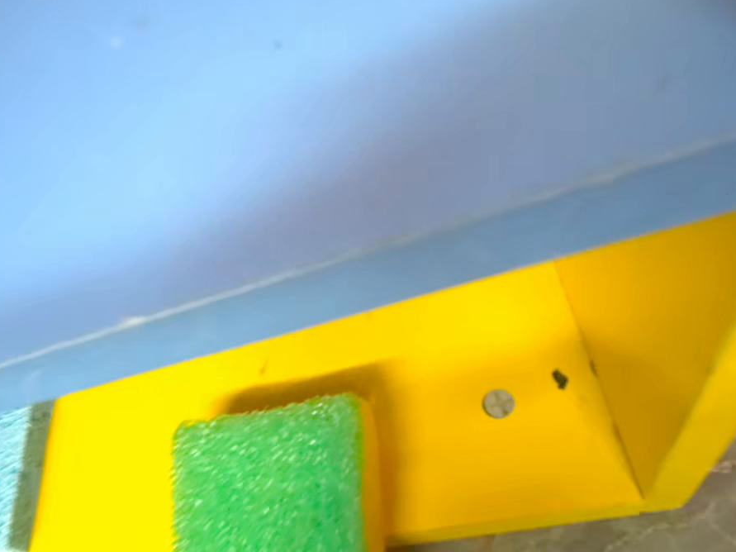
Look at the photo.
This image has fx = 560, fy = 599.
the depth at the green sponge? Answer in a sentence.
Answer: The camera is 16.9 cm from the green sponge.
What depth does the camera see the point at column 364, row 132 at? Tell me briefly.
Answer: Somewhere near 8.1 cm.
